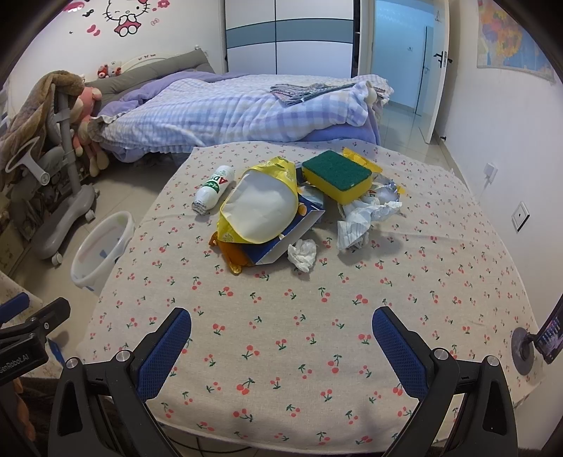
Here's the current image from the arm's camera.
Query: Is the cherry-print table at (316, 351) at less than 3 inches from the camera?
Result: No.
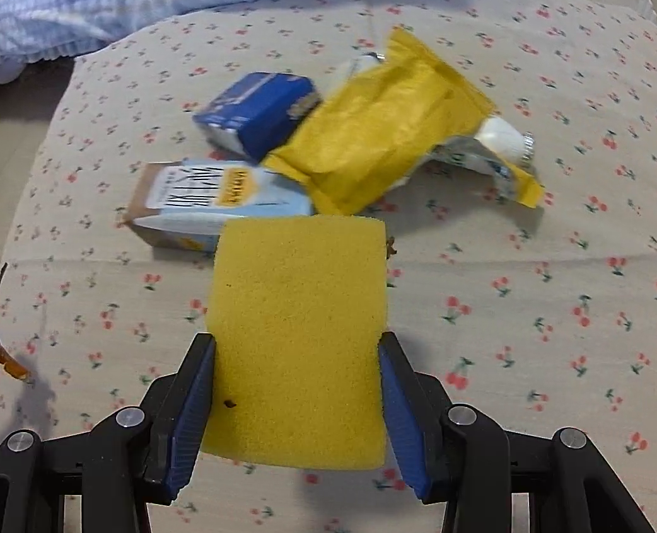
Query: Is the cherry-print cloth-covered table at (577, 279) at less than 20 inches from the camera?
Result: Yes.
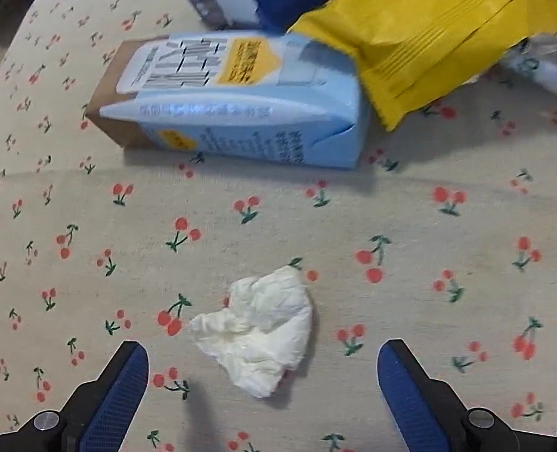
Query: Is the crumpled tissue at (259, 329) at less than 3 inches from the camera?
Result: No.
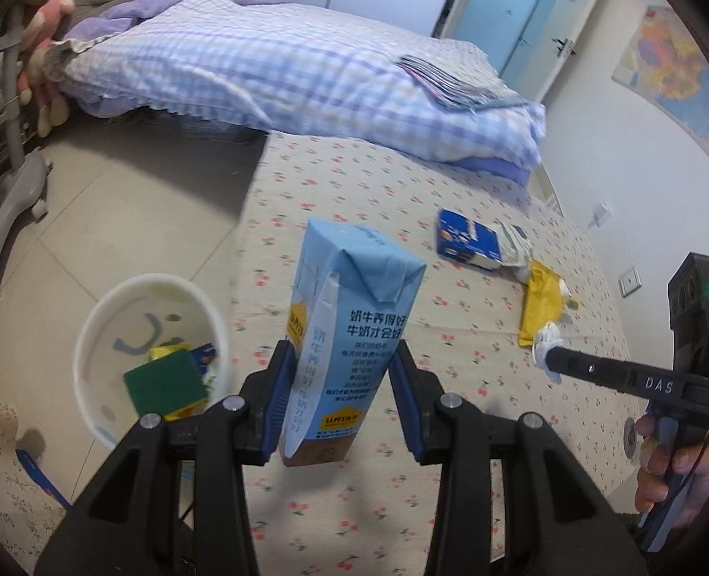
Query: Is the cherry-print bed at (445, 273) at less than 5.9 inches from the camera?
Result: No.
